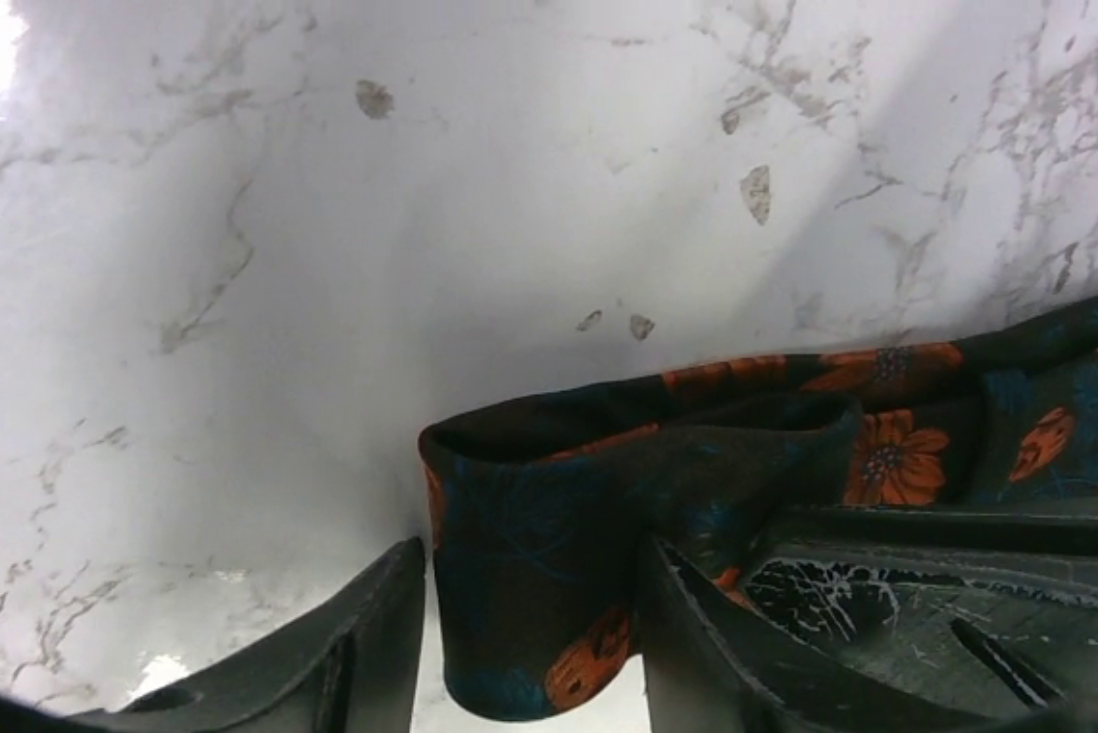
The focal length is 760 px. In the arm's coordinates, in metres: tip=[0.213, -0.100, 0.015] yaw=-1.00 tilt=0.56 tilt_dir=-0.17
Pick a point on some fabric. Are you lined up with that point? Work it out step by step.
Fabric: pixel (550, 485)
Going straight down, the gripper lands at: (529, 558)
Gap right in the image ≈ -0.001 m
Gap up in the image ≈ 0.023 m
Image right, in the arm's axes = (cos(yaw), sin(yaw)) = (cos(-1.00), sin(-1.00)) = (0.540, -0.841)
Image up, in the arm's axes = (-sin(yaw), cos(yaw)) = (0.841, 0.540)
Move = gap right * image right + gap up * image up = -0.001 * (0.540, -0.841) + 0.023 * (0.841, 0.540) = (0.019, 0.013) m
Goal = tip + move = (0.213, -0.100) + (0.019, 0.013) = (0.232, -0.087) m
Distance to move = sqrt(0.019^2 + 0.013^2) = 0.023 m
Lined up (within 0.02 m)? 0.023 >= 0.02, so no
